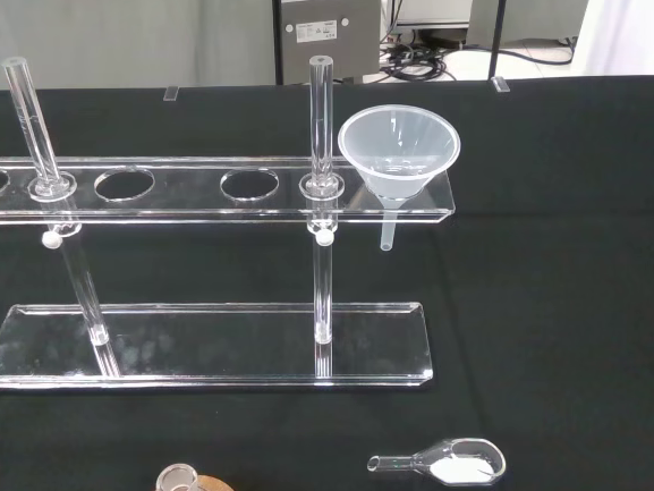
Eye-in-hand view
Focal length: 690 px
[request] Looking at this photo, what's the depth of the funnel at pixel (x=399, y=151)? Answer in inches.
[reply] 22
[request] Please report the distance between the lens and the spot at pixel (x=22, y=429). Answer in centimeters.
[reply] 58
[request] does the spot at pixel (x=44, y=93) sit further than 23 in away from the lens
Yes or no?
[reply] Yes
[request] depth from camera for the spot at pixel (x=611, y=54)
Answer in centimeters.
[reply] 176
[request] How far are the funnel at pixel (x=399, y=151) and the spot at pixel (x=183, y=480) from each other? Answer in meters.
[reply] 0.30
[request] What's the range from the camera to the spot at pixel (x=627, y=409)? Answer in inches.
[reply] 24
